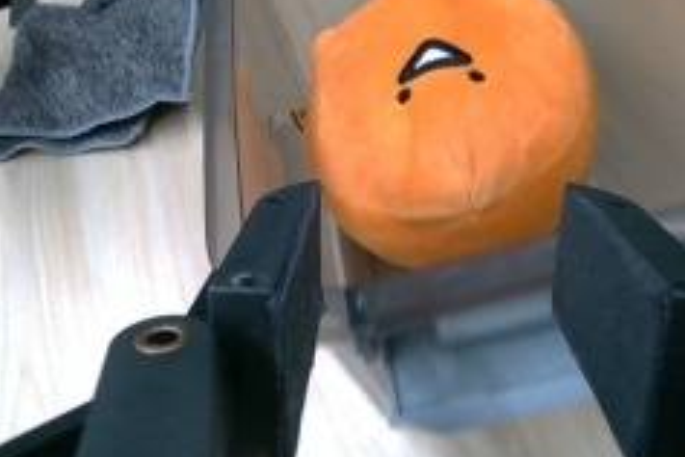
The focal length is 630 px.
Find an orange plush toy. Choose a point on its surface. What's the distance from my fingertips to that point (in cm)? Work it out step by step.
Where the fingertips would meet: at (427, 233), depth ≈ 11.2 cm
Orange plush toy: at (452, 117), depth ≈ 21.2 cm
Ahead = object depth - fingertip depth = 21.2 - 11.2 = 10.0 cm
Right of the fingertips ≈ 1.6 cm
Down from the fingertips ≈ -3.2 cm
Distance = sqrt(ahead^2 + right^2 + down^2) = sqrt(10.0^2 + 1.6^2 + (-3.2)^2) = 10.6 cm
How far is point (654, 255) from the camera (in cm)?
7.7
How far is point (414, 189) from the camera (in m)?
0.216
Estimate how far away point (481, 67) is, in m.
0.220
